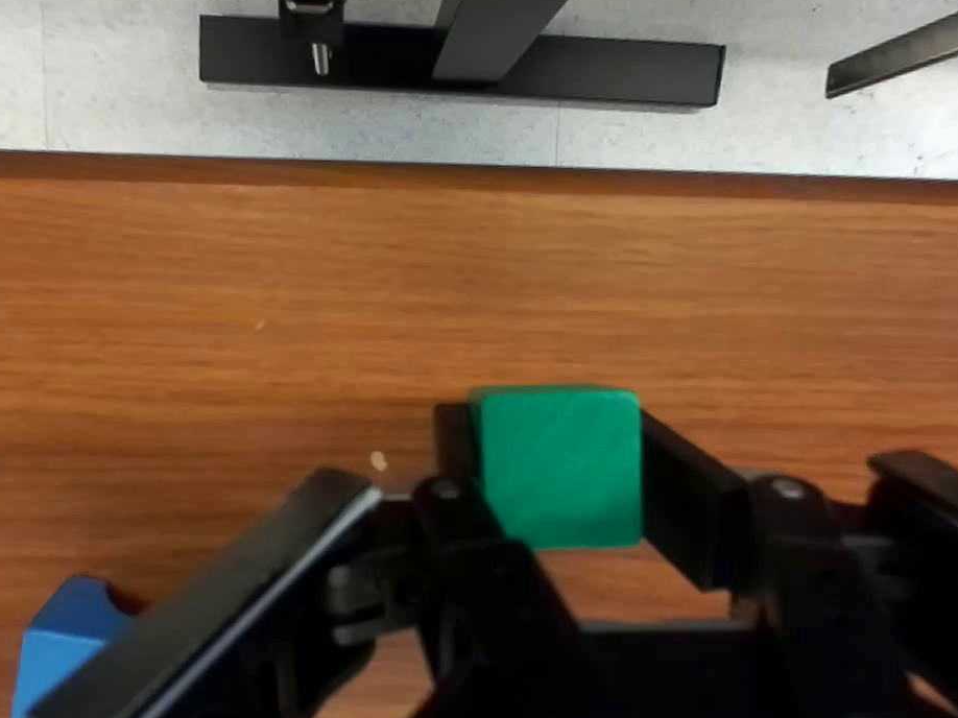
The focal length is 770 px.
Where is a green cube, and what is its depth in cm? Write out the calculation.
Pixel: (559, 432)
Edges: (480, 469), (641, 465)
Size in the image = sqrt((641 - 480)^2 + (469 - 465)^2) = 161 px
True size: about 3.0 cm
Depth = focal length * true size / size in the image = 770 * 3.0 / 161 = 14.3 cm
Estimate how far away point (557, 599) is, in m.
0.09
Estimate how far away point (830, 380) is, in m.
0.21
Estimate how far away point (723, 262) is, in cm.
20.8
